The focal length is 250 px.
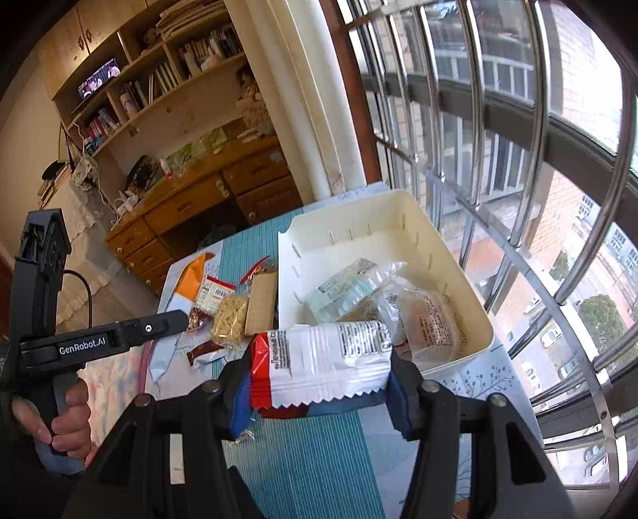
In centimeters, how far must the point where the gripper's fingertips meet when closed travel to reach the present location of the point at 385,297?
19.7

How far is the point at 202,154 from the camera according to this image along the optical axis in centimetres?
120.3

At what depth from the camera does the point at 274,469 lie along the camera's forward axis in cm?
25.3

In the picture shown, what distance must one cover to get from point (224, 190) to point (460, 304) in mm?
1063

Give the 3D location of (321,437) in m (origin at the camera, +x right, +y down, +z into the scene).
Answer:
(0.002, 0.216, 0.273)

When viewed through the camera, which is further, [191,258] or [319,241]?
[191,258]

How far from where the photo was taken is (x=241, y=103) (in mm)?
1078

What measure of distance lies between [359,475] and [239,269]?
46.5 centimetres

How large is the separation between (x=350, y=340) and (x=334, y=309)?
190mm

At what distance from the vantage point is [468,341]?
26.6cm

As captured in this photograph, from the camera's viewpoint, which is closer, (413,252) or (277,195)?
(413,252)

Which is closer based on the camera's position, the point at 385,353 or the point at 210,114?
the point at 385,353

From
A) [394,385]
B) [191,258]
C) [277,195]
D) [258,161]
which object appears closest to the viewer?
[394,385]

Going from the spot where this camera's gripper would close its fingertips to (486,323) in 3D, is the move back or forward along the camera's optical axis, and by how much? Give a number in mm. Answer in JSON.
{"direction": "forward", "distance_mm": 96}

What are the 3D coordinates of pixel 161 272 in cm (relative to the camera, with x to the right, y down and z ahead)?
(-96.1, -1.9, 125.9)

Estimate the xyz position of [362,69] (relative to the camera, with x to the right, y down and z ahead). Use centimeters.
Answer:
(12.8, -61.7, 53.2)

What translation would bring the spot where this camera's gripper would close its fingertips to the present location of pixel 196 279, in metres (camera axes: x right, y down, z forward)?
(-0.106, -0.033, 0.061)

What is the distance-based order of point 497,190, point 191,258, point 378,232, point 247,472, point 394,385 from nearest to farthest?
1. point 394,385
2. point 247,472
3. point 497,190
4. point 378,232
5. point 191,258

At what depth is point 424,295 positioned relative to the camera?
283mm

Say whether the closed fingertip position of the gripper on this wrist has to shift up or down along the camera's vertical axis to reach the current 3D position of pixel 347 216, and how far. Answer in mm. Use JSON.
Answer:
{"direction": "up", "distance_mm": 146}

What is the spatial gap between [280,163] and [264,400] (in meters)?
1.073

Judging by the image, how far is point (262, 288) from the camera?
41.7 centimetres

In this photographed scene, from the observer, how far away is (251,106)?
3.560 feet

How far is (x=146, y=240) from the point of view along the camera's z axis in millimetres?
1089

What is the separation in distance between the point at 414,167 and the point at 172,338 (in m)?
0.606

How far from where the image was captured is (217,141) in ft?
4.239

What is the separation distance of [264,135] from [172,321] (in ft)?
3.748
